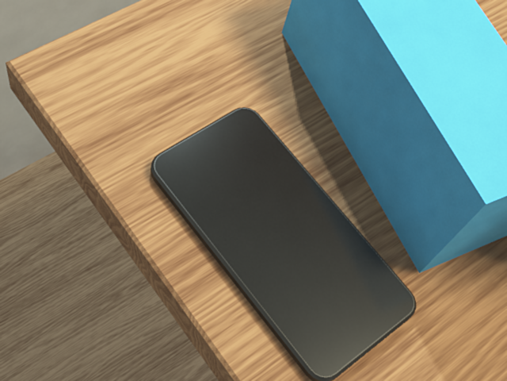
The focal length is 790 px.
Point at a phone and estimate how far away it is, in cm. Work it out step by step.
Location: (283, 243)
Edge pixels: (199, 130), (371, 349)
Size in the image = sqrt((371 - 199)**2 + (349 - 130)**2) = 278 px
True size ~ 14.9 cm
Distance = focal length * true size / size in the image = 790 * 14.9 / 278 = 42.3 cm
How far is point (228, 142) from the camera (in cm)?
43.5
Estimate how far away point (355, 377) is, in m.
0.40
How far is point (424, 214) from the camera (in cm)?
40.3
